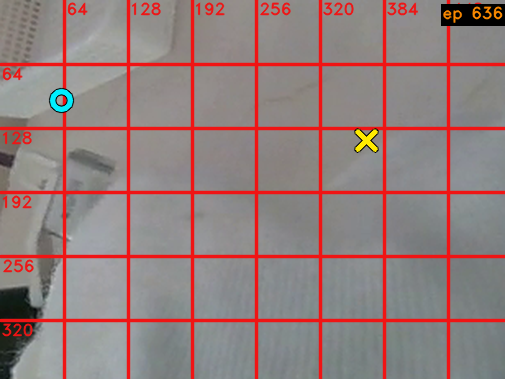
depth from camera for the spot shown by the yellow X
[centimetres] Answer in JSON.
{"estimate_cm": 45.0}
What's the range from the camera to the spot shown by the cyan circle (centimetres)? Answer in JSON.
{"estimate_cm": 73.0}
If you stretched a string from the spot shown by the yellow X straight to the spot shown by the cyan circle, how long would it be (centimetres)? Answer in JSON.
{"estimate_cm": 41.6}
